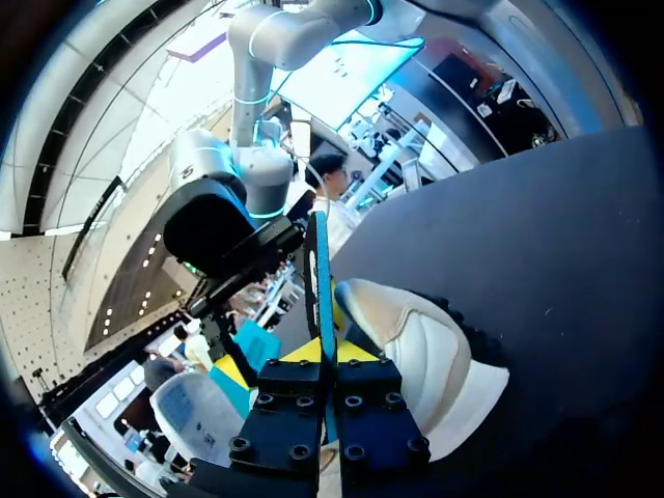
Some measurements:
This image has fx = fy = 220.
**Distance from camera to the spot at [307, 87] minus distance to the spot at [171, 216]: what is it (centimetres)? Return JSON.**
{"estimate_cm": 97.8}

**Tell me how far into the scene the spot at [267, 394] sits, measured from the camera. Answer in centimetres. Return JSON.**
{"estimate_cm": 6.5}

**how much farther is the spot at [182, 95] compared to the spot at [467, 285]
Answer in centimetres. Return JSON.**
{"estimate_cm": 283.1}

